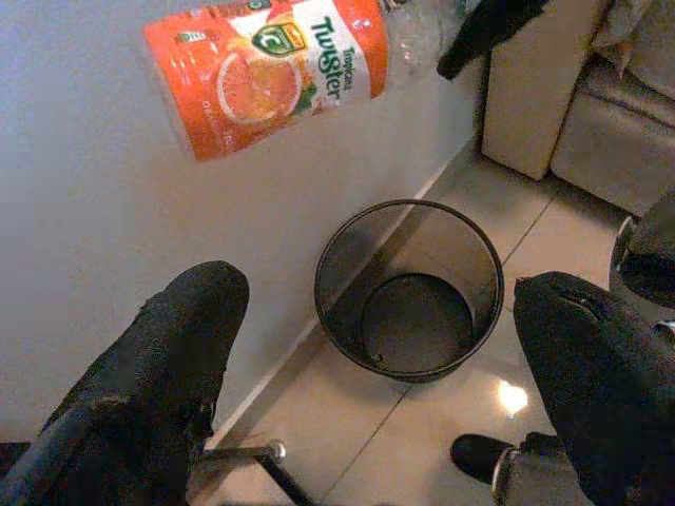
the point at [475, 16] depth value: 9.1 inches
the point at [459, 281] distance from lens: 32.3 inches
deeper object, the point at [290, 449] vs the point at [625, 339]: the point at [290, 449]
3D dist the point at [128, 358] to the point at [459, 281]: 31.5 inches
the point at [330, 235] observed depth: 26.9 inches
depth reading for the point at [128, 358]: 2.5 inches
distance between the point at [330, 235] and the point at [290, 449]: 16.0 inches
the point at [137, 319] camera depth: 2.9 inches
